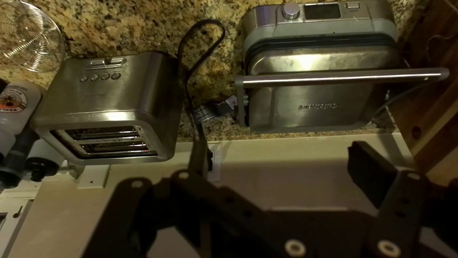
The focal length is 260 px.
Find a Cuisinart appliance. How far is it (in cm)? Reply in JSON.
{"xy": [105, 118], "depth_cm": 49.7}
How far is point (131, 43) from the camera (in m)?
0.589
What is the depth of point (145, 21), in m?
0.549
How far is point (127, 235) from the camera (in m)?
0.081
